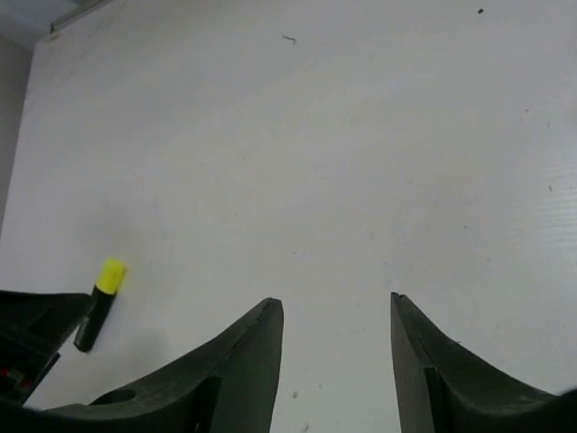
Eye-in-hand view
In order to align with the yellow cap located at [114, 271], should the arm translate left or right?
Hmm, left.
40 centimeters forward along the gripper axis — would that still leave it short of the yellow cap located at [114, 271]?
No.
